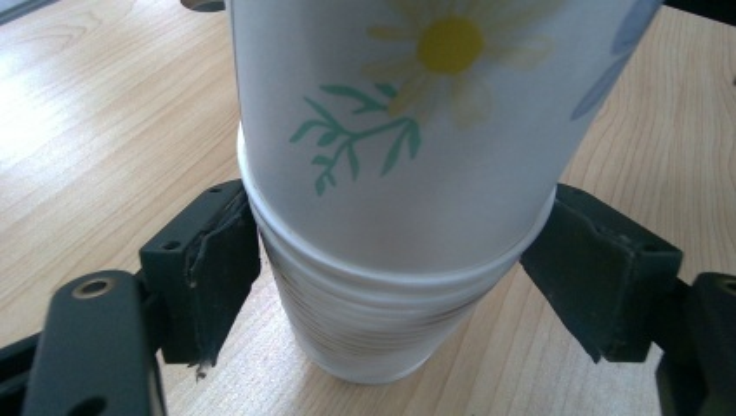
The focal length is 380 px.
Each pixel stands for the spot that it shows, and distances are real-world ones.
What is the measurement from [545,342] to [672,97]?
0.23 meters

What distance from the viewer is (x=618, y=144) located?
249 millimetres

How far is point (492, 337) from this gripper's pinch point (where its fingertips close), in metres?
0.09

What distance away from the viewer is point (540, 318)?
6.99 inches

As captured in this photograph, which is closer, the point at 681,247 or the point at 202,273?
the point at 202,273

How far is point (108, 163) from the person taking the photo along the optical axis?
211 mm

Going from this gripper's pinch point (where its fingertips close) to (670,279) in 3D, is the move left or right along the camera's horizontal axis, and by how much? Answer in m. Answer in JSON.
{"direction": "right", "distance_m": 0.044}

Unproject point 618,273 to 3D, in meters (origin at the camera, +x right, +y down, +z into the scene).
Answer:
(0.046, 0.012, 0.068)

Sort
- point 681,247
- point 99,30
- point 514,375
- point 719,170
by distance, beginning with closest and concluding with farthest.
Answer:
point 514,375, point 681,247, point 719,170, point 99,30

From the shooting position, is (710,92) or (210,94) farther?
(710,92)

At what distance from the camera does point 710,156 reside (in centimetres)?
24.9

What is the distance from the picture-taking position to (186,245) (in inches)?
2.74

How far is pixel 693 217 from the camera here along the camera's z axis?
21.9 cm

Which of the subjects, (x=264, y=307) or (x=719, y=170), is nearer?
(x=264, y=307)

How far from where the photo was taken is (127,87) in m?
0.25

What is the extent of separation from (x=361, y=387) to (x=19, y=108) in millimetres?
262

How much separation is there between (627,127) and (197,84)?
0.973ft

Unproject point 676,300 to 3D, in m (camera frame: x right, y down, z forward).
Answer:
(0.054, 0.016, 0.066)

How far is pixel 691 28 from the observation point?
342 millimetres

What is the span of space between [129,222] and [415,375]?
0.521 ft

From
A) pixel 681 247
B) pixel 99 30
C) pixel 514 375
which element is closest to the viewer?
pixel 514 375

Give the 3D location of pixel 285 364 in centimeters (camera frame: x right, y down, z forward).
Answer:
(-3.5, 6.6, 15.8)

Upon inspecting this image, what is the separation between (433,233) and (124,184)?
7.99 inches

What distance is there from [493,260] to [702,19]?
1.450 feet

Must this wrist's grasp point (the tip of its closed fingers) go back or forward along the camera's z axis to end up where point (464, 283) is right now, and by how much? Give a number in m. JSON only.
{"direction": "back", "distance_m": 0.039}

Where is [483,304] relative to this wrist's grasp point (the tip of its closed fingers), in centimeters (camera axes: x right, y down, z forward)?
(4.5, 4.4, 6.8)

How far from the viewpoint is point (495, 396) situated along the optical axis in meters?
0.16
